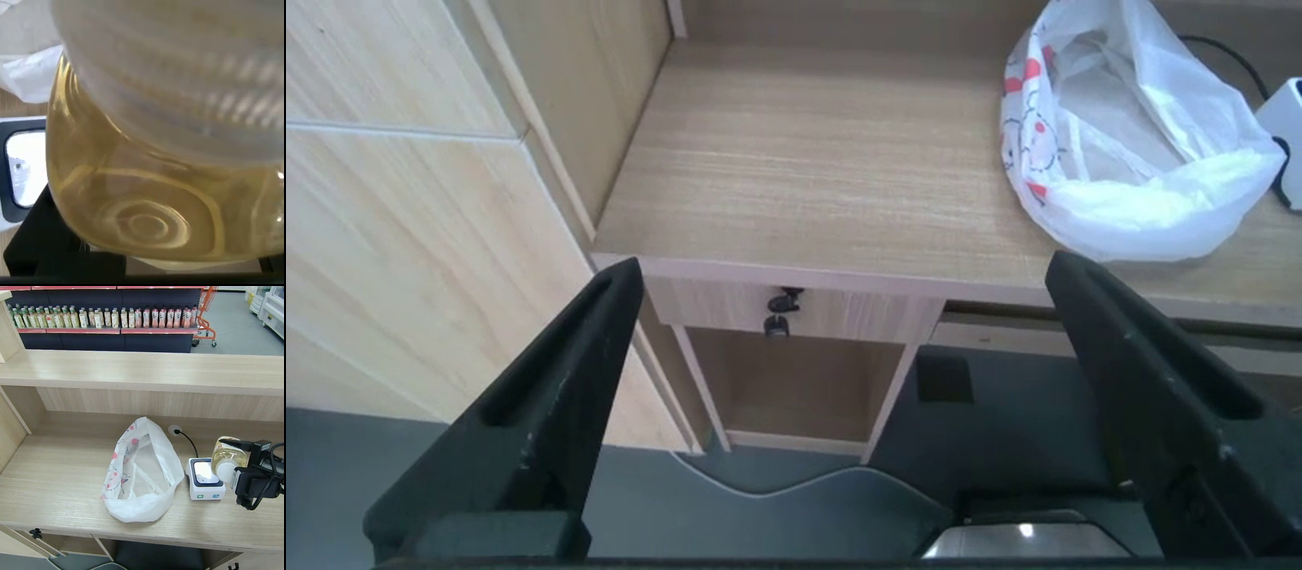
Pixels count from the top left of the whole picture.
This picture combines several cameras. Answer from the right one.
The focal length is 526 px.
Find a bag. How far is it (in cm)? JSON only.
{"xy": [1126, 128], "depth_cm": 53.5}
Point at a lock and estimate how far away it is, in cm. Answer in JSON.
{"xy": [781, 309], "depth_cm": 48.1}
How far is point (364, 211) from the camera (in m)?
0.439
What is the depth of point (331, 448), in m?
1.097
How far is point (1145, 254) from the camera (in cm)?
42.1
